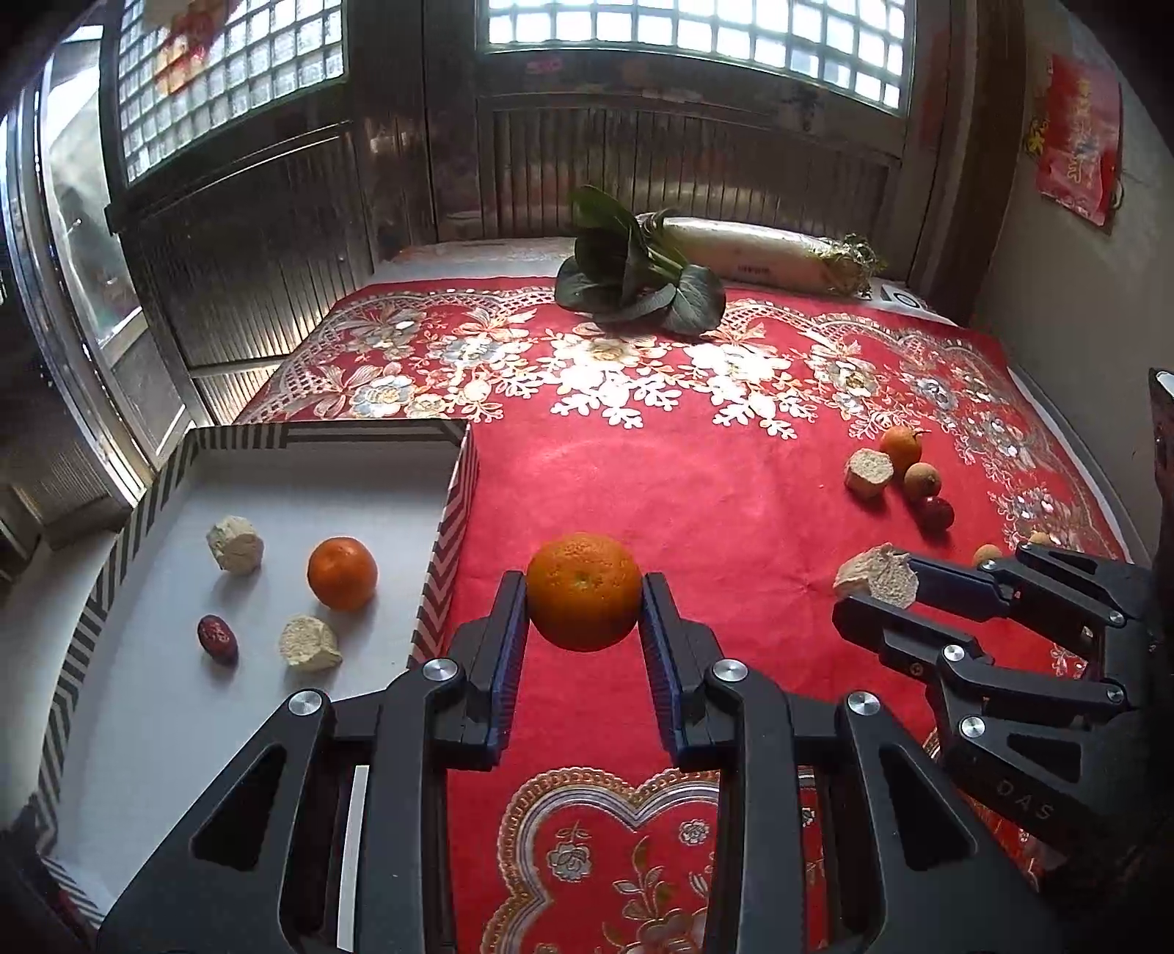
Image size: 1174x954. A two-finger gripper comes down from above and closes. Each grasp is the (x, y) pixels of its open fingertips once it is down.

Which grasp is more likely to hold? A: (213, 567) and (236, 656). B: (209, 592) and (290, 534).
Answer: B

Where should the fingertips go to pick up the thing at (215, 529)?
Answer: [[207, 570], [285, 531]]

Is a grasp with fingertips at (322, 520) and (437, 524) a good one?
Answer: No

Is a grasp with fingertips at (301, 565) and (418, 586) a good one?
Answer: Yes

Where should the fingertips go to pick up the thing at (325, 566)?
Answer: [[308, 619], [395, 552]]

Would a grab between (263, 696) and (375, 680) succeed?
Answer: No

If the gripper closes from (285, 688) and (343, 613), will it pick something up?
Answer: No

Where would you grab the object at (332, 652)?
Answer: [[271, 621], [368, 682]]

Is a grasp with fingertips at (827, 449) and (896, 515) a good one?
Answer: Yes

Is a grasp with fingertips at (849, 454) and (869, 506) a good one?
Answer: Yes

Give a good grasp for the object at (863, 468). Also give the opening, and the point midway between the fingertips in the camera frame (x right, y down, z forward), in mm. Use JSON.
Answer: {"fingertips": [[834, 457], [895, 500]], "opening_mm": 51, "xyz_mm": [182, -1, 250]}

